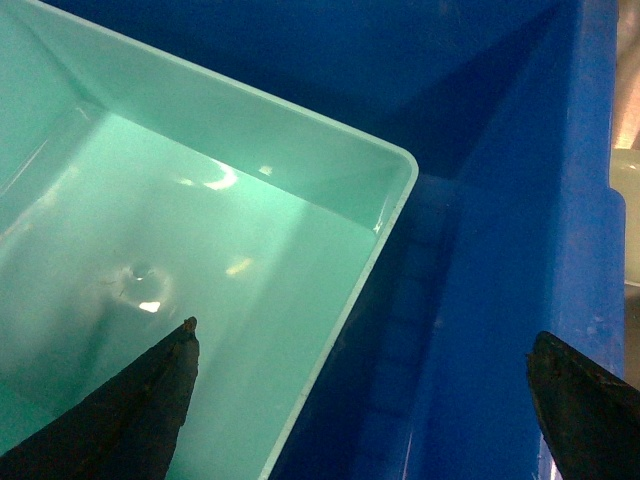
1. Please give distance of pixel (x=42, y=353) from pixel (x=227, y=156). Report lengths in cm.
19 cm
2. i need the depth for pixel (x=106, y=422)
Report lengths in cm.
7 cm
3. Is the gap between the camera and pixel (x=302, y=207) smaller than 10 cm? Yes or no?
no
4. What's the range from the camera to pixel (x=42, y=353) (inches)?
11 in
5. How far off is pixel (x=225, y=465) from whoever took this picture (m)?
0.25 m
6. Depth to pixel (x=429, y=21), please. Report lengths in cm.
21 cm
